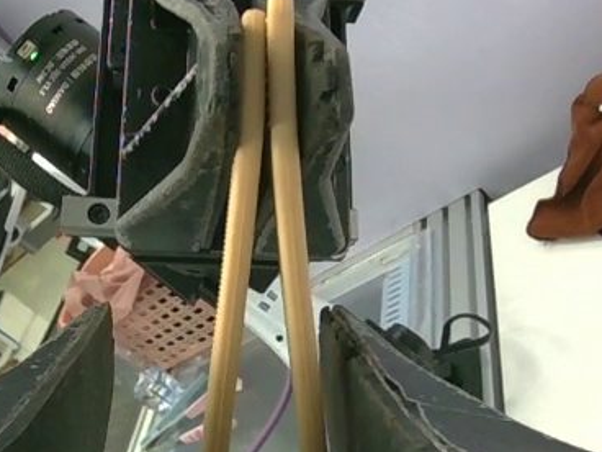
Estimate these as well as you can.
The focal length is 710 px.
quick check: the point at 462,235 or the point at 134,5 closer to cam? the point at 134,5
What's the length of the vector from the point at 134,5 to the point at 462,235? 642 mm
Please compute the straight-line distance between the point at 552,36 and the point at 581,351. 300 mm
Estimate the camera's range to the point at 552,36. 697 mm
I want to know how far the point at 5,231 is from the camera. 729 mm
